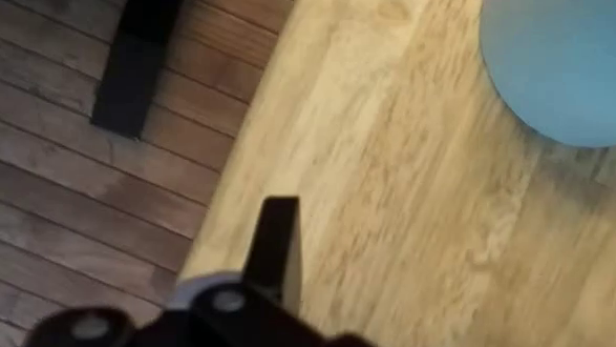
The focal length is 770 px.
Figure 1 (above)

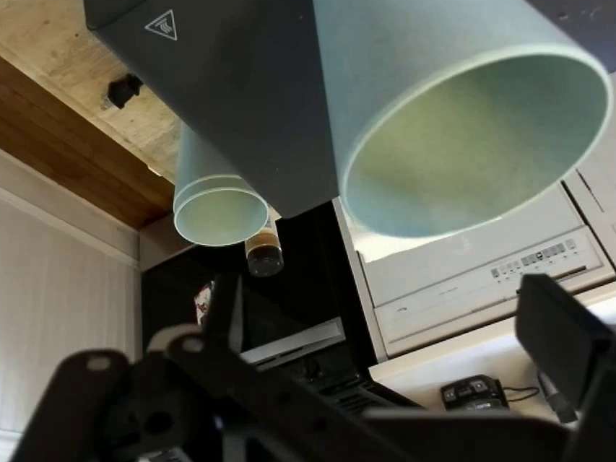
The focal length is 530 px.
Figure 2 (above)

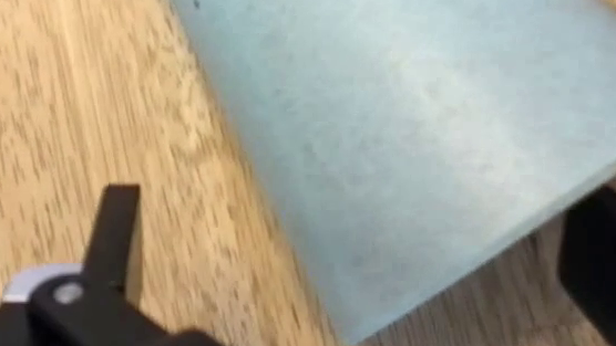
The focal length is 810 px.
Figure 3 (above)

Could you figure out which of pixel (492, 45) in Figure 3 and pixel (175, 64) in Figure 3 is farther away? From the camera's viewpoint, the farther of pixel (492, 45) in Figure 3 and pixel (175, 64) in Figure 3 is pixel (175, 64) in Figure 3.
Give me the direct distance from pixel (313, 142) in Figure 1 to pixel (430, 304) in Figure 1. A straight line from pixel (313, 142) in Figure 1 to pixel (430, 304) in Figure 1 would be 0.075 m long.
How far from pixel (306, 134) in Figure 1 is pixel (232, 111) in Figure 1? Pixel (306, 134) in Figure 1 lies at a distance from pixel (232, 111) in Figure 1 of about 0.953 m.
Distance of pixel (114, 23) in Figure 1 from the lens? The picture puts pixel (114, 23) in Figure 1 at a depth of 1.212 m.
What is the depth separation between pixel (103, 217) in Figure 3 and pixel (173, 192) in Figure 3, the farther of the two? The additional distance from the camera to pixel (173, 192) in Figure 3, beyond pixel (103, 217) in Figure 3, is 0.076 m.
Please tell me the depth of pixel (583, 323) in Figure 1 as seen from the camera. From where the picture was taken, pixel (583, 323) in Figure 1 is about 0.288 m away.
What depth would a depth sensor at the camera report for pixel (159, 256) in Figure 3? The distance from the camera to pixel (159, 256) in Figure 3 is 0.215 m.
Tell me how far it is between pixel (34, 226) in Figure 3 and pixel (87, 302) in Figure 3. Going straight from pixel (34, 226) in Figure 3 to pixel (87, 302) in Figure 3 covers 0.109 m.
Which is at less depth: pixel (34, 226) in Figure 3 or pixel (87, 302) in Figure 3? Out of pixel (34, 226) in Figure 3 and pixel (87, 302) in Figure 3, closest to the camera is pixel (87, 302) in Figure 3.
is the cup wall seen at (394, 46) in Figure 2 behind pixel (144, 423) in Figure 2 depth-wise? yes
